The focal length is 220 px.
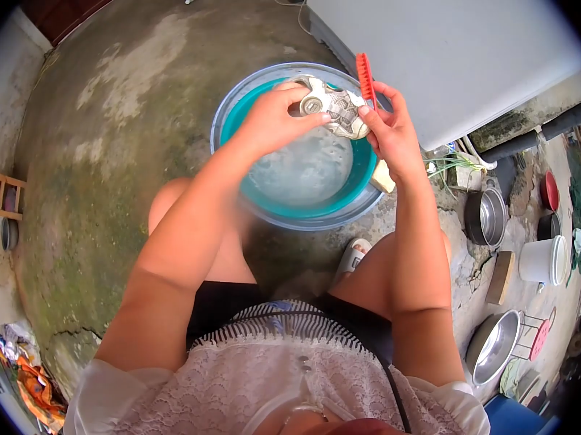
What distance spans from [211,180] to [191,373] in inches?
8.58

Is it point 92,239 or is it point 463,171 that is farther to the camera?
point 463,171

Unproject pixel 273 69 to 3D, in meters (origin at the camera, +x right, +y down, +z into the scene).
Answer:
(-0.052, -0.481, 0.608)

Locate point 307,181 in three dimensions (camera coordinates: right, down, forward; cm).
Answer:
(4.2, -8.7, 53.3)

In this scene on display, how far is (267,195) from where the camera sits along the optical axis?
52.3 cm

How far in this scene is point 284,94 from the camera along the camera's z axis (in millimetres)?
260

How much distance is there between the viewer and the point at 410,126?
0.268 meters

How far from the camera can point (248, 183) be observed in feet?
1.739

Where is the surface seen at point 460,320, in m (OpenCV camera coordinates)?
(0.921, 0.556, 0.845)

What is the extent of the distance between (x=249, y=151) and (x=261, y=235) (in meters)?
0.527

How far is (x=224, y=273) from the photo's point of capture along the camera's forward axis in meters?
0.359

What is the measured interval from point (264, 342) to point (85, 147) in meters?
1.257

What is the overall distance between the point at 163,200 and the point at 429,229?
399mm

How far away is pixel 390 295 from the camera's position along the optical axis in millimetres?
342

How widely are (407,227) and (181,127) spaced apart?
888 millimetres

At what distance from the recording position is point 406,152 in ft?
0.877

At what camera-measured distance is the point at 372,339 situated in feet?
1.166

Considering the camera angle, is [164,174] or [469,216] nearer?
[164,174]

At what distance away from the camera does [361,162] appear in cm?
49.8

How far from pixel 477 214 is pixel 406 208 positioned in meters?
0.816
